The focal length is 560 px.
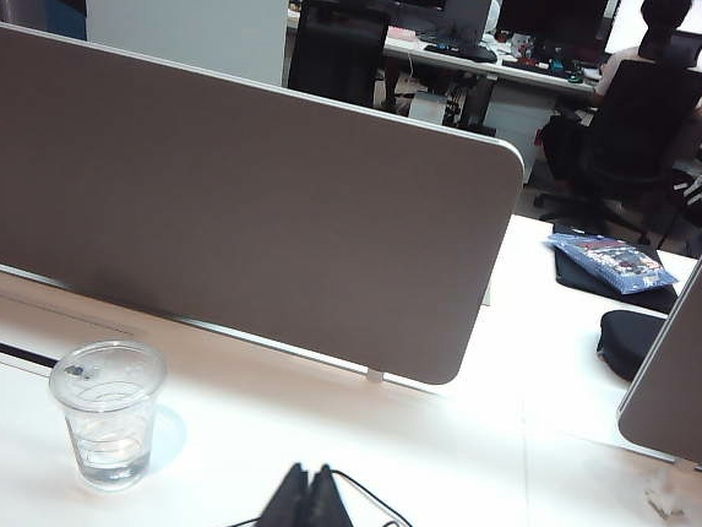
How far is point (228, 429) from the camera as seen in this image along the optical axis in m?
0.63

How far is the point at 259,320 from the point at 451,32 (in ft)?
11.40

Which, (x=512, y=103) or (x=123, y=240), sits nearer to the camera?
(x=123, y=240)

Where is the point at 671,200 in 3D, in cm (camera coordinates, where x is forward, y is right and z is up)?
(290.7, 168.9, 33.2)

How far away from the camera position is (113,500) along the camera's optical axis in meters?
0.54

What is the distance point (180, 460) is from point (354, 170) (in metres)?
0.36

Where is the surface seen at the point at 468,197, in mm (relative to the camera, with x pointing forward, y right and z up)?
(589, 125, 70)

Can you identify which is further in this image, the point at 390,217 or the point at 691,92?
the point at 691,92

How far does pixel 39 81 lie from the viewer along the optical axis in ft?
2.12

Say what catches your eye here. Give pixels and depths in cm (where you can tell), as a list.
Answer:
- clear cup [108, 411]
- grey partition [238, 213]: 66.6 cm

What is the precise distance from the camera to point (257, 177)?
2.091 ft

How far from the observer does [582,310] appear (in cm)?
99.1

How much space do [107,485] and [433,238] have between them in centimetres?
41.2

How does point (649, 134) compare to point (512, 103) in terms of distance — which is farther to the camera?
point (512, 103)

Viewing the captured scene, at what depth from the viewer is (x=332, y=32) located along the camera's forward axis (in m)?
2.84

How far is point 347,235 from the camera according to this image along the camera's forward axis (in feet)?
2.11

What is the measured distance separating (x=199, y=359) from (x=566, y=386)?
1.688 ft

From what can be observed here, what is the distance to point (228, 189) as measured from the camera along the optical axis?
65.4cm
